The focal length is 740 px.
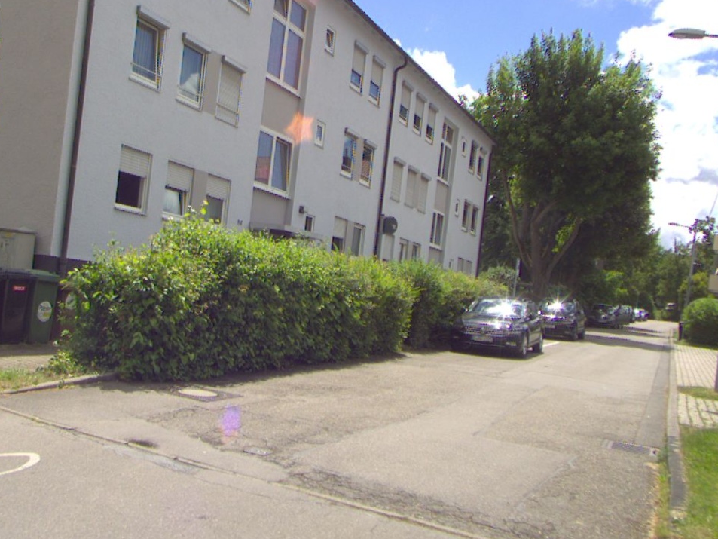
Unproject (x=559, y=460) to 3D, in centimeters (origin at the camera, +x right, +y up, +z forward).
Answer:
(180, -169, 717)

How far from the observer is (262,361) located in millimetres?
11139

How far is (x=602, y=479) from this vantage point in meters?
6.71

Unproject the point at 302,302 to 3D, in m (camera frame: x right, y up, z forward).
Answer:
(-0.93, -0.52, 11.97)

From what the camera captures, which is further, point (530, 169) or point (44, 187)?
point (530, 169)

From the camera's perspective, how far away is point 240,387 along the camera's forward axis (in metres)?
9.45

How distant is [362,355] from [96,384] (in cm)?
777

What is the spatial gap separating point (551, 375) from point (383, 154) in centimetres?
1200

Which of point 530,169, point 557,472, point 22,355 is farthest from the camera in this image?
point 530,169

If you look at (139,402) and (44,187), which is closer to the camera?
(139,402)

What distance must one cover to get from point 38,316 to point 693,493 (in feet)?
27.8

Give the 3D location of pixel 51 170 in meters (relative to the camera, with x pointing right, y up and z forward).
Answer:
(-5.45, 1.70, 12.60)

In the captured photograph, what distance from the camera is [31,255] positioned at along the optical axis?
12.4m

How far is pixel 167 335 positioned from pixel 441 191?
25.1 metres

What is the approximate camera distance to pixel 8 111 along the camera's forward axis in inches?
519

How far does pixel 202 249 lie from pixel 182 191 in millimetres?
6185

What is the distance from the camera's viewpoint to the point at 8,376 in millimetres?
7294

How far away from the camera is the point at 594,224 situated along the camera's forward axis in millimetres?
50727

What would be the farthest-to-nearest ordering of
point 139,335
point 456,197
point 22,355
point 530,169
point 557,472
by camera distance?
point 530,169 → point 456,197 → point 22,355 → point 139,335 → point 557,472

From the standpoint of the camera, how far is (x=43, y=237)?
12.6 m

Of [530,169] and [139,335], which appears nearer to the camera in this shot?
[139,335]

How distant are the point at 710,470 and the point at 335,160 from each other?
16689 millimetres

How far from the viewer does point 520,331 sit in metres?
19.2
